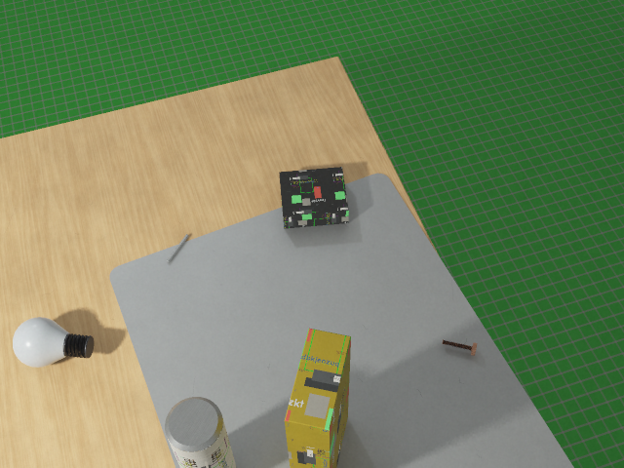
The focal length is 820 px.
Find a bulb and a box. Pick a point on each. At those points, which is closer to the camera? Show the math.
Bulb: pixel (48, 342), depth ≈ 89.4 cm
Box: pixel (313, 197), depth ≈ 102.4 cm
Depths: 89.4 < 102.4
Answer: bulb
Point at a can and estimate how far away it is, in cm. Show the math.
Position in the image: (199, 435)
Edge pixels: (169, 444), (226, 428)
Span in the image = √((226 - 169)² + (444 - 428)²) = 59 px
Actual span ≈ 5.2 cm
Distance = focal length · actual span / span in the image = 820 · 5.2 / 59 = 72.3 cm
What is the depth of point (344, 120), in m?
1.138
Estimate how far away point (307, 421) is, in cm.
68.8
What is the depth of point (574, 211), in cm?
211.3
